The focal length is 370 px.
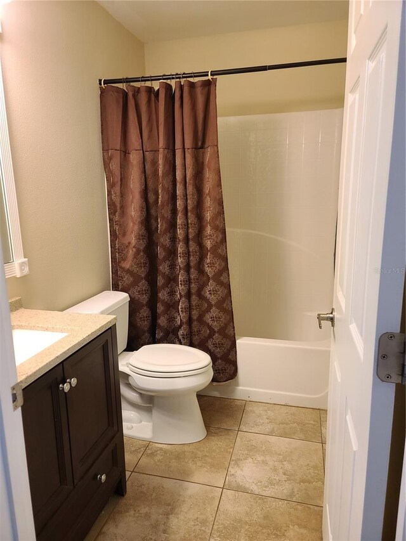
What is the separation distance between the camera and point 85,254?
2.12 m

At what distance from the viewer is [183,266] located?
222 centimetres

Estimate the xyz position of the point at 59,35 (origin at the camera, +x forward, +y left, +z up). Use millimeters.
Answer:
(1835, 713, 1168)

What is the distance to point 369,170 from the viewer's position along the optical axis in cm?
78

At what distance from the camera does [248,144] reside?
2857mm

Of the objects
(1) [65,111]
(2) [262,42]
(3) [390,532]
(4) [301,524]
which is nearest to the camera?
(3) [390,532]

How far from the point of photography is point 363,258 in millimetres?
820

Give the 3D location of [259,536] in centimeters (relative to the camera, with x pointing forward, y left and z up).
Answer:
(147, -22, -106)

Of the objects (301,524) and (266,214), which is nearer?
(301,524)

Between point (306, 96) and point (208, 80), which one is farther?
point (306, 96)

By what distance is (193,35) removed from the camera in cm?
267

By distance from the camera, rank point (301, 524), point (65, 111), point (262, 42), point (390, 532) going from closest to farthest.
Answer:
1. point (390, 532)
2. point (301, 524)
3. point (65, 111)
4. point (262, 42)

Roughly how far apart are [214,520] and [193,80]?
235 centimetres

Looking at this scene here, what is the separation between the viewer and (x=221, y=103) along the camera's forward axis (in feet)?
9.36

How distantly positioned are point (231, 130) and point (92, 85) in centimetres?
113

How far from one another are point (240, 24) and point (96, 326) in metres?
2.29

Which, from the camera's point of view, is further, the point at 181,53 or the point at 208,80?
the point at 181,53

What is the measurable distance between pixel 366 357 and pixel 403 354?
0.28 feet

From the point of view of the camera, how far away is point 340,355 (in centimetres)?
113

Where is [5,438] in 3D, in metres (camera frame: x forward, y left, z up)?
(0.70, 0.38, -0.32)

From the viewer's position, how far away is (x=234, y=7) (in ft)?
7.48

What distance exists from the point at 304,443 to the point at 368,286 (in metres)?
1.59

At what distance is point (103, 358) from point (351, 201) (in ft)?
3.54
